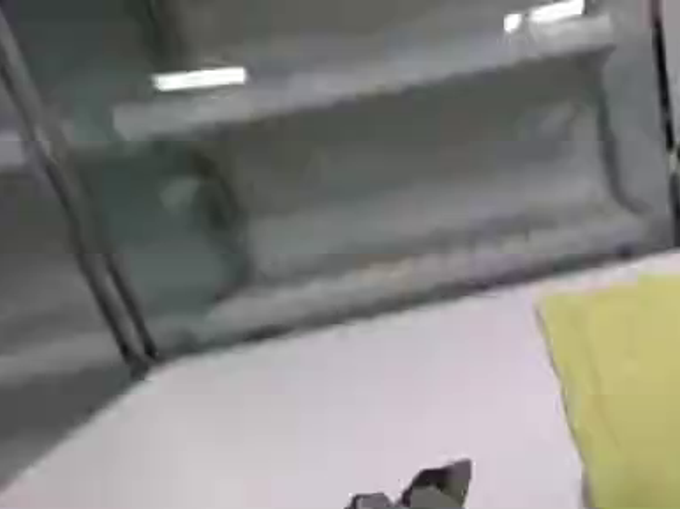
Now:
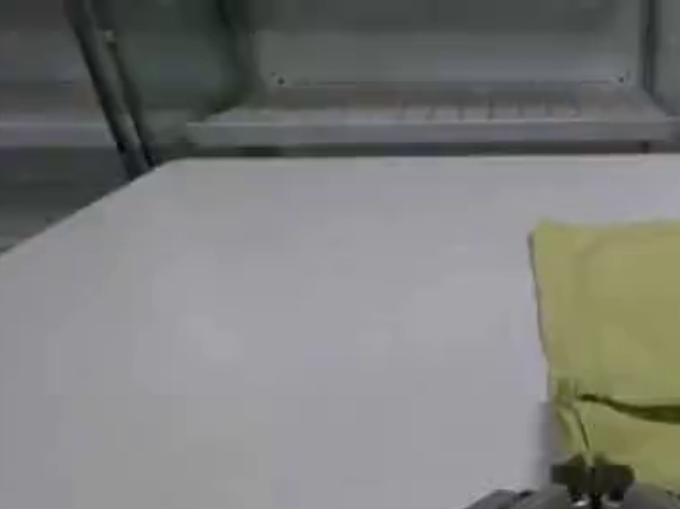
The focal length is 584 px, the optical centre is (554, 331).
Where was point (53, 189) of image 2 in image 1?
[76, 404]
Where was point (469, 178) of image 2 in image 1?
[445, 323]
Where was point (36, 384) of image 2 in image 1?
out of view
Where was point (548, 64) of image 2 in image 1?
[520, 194]
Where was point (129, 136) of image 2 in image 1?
[133, 343]
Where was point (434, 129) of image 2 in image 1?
[419, 277]
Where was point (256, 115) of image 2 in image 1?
[252, 298]
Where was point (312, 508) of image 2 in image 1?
out of view
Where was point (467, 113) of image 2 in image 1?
[449, 255]
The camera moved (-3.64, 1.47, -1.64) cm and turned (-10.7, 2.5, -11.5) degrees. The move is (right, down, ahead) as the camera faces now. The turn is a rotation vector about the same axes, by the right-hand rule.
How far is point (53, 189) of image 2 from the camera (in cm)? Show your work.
In image 1: (76, 404)
Lens distortion: too large to triangulate
Depth ≈ 137.0 cm
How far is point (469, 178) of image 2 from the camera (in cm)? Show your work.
In image 1: (445, 323)
Lens distortion: small
With the camera's turn undone = (445, 323) rotated by (10.7, -2.5, 11.5) degrees = (431, 187)
Disparity in x = 431 - 469 = -38 px
Pixels from centre = 431 - 554 = -123 px
Depth = (focal length * move right - pixels from centre * move ahead) / disparity = (584 * (-3.64) - (-123) * (-1.64)) / (-38) = (-2125.76 - 201.72) / (-38) = -2327.48 / (-38) = 61.2 cm
